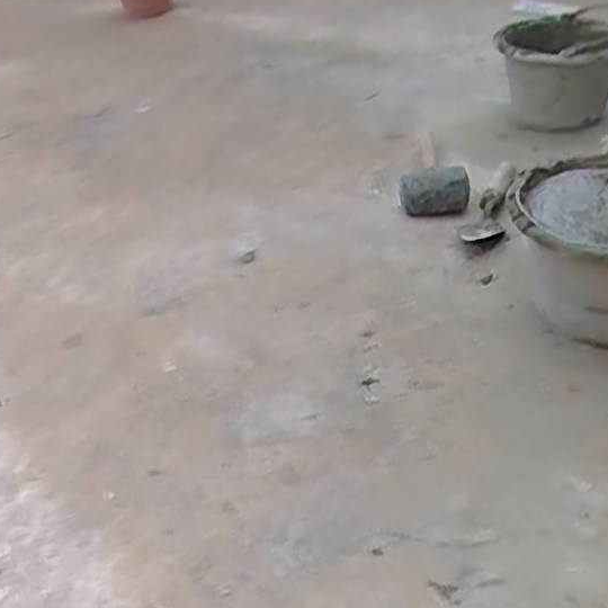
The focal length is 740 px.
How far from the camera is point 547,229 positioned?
2.695 feet

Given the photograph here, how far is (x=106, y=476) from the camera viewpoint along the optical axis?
76.5 centimetres

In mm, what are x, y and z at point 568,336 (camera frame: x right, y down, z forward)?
(320, 39, 911)

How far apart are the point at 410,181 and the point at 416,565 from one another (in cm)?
64.1

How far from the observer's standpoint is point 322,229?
1180 mm

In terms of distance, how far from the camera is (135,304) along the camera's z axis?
40.91 inches

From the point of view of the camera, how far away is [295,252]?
112.1 cm

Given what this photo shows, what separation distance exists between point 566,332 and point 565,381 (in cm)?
8.7

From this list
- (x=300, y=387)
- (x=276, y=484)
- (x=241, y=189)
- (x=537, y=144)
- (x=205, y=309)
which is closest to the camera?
(x=276, y=484)

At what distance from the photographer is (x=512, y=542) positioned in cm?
67.4

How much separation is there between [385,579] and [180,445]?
0.27m

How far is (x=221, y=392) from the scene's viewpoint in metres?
0.86

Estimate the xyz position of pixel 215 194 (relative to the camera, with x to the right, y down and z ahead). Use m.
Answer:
(-0.150, -0.187, 1.249)

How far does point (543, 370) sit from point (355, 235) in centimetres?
38.9

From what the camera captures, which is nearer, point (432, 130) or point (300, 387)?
point (300, 387)

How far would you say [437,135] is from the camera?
1428 mm

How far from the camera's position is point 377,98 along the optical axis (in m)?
1.60

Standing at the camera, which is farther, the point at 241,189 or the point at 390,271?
the point at 241,189

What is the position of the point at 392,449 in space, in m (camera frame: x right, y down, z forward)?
(0.092, 0.151, 0.774)

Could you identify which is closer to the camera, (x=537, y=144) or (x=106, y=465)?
(x=106, y=465)

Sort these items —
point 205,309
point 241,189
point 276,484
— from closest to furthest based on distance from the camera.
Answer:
point 276,484
point 205,309
point 241,189

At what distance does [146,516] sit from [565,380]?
0.48m

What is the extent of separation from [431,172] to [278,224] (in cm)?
25.4
